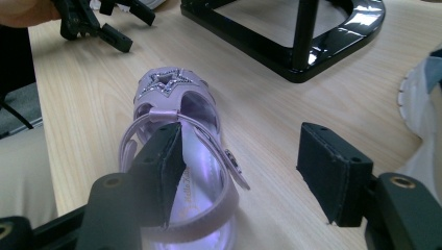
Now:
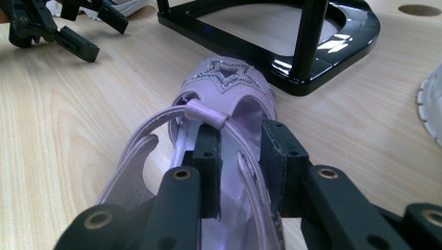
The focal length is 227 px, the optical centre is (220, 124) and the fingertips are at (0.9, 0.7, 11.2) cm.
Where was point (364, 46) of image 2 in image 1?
[362, 38]
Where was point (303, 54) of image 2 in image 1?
[300, 48]
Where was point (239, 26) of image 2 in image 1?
[252, 16]
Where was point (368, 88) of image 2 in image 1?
[359, 76]
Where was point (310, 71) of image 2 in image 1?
[306, 62]
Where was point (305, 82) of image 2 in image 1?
[303, 71]
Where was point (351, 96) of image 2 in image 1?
[343, 83]
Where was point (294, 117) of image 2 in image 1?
[290, 100]
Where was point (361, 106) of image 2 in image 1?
[349, 92]
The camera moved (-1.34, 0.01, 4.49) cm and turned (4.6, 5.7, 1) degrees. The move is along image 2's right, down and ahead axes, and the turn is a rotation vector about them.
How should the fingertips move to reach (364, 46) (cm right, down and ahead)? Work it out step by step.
In image 1: (362, 38)
Lens distortion: small
Corrected for the turn = (362, 38) rotated by (-4.6, -5.7, -1) degrees = (328, 60)
Disparity in x = 328 - 364 = -36 px
Pixels from centre = 328 - 220 = 108 px
Depth = (focal length * move right - pixels from centre * move ahead) / disparity = (227 * (-1.34) - 108 * 4.49) / (-36) = (-304.18 - 484.92) / (-36) = -789.1 / (-36) = 21.9 cm
Right of the camera = (x - centre x) * depth / focal length = (364 - 220) * 21.9 / 227 = 13.9 cm
Down from the camera = (y - centre y) * depth / focal length = (46 - 124) * 21.9 / 227 = -7.5 cm
From the fingertips = (right, down, depth) - fingertips = (13.9, -7.5, 21.9) - (0.9, 0.7, 11.2) = (13.0, -8.2, 10.7) cm
Between the fingers? no
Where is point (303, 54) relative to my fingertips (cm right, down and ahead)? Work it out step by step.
In image 1: (300, 48)
Lens distortion: small
Corrected for the turn = (300, 48) rotated by (-4.6, -5.7, -1) degrees = (273, 69)
Disparity in x = 273 - 303 = -30 px
Pixels from centre = 273 - 220 = 53 px
Depth = (focal length * move right - pixels from centre * move ahead) / disparity = (227 * (-1.34) - 53 * 4.49) / (-30) = (-304.18 - 237.97) / (-30) = -542.15 / (-30) = 18.1 cm
Right of the camera = (x - centre x) * depth / focal length = (303 - 220) * 18.1 / 227 = 6.6 cm
Down from the camera = (y - centre y) * depth / focal length = (54 - 124) * 18.1 / 227 = -5.6 cm
From the fingertips = (right, down, depth) - fingertips = (6.6, -5.6, 18.1) - (0.9, 0.7, 11.2) = (5.7, -6.3, 6.9) cm
Between the fingers? no
